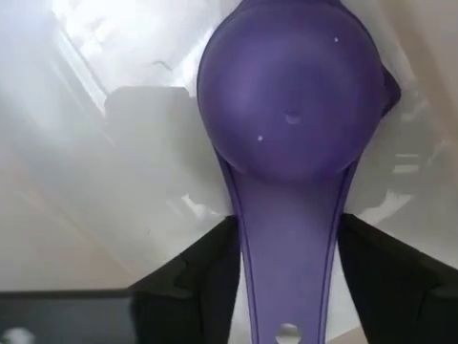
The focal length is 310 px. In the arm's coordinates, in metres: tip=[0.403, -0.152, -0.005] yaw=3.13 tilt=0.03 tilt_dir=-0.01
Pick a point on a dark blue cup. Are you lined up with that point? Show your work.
Dark blue cup: pixel (288, 96)
Spot straight below the gripper: (289, 228)
Error right in the picture ≈ -0.003 m
Error up in the picture ≈ 0.048 m
Picture right, in the arm's axes = (cos(yaw), sin(yaw)) = (cos(3.13), sin(3.13)) = (-1.000, 0.012)
Picture up, in the arm's axes = (-sin(yaw), cos(yaw)) = (-0.012, -1.000)
Move = error right * picture right + error up * picture up = -0.003 * (-1.000, 0.012) + 0.048 * (-0.012, -1.000) = (0.002, -0.048) m
Goal = tip + move = (0.403, -0.152) + (0.002, -0.048) = (0.405, -0.200) m
Length of the move = sqrt(0.002^2 + (-0.048)^2) = 0.048 m
Lined up (within 0.02 m)? 0.048 >= 0.02, so no
